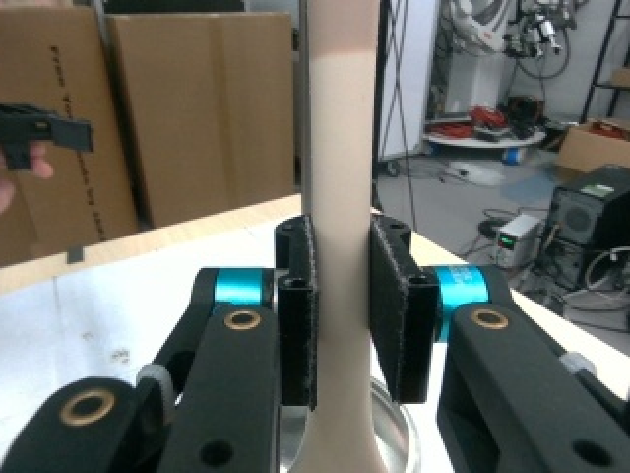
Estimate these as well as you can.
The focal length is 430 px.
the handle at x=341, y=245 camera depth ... 0.1 m.
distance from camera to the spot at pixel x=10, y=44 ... 1.2 m.
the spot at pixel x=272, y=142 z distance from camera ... 2.1 m.
